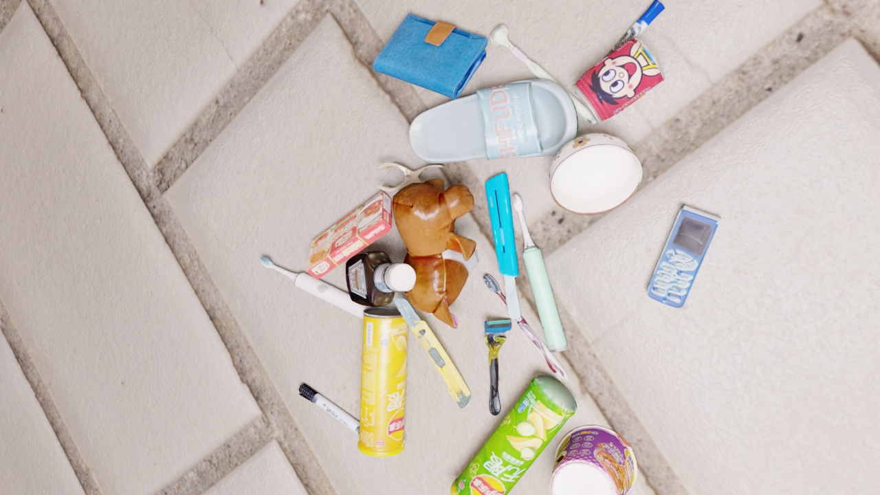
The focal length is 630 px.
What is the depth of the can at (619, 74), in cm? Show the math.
Edge pixels: (586, 102), (652, 56)
Real size parallel to the image plane ~ 10.0 cm
Size in the image = sqrt((652 - 586)**2 + (102 - 56)**2) = 80 px
Distance from the camera = focal length * real size / size in the image = 630 * 10.0 / 80 = 78.8 cm
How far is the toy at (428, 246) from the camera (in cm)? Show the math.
Edge pixels: (437, 177), (443, 323)
Real size parallel to the image plane ~ 20.2 cm
Size in the image = sqrt((443 - 437)**2 + (323 - 177)**2) = 146 px
Distance from the camera = focal length * real size / size in the image = 630 * 20.2 / 146 = 87.2 cm
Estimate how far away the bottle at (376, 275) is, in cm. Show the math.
Edge pixels: (346, 278), (416, 278)
Real size parallel to the image plane ~ 9.8 cm
Size in the image = 416 - 346 = 70 px
Distance from the camera = focal length * real size / size in the image = 630 * 9.8 / 70 = 88.2 cm
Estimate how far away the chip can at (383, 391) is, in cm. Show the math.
Edge pixels: (385, 307), (381, 457)
Real size parallel to the image plane ~ 22.5 cm
Size in the image = sqrt((385 - 381)**2 + (457 - 307)**2) = 150 px
Distance from the camera = focal length * real size / size in the image = 630 * 22.5 / 150 = 94.5 cm
